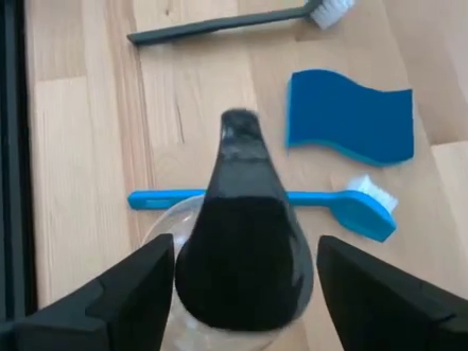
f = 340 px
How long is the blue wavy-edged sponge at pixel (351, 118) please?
I'd guess 10.6 centimeters.
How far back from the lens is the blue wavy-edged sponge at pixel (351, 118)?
Somewhere near 28.6 centimeters.
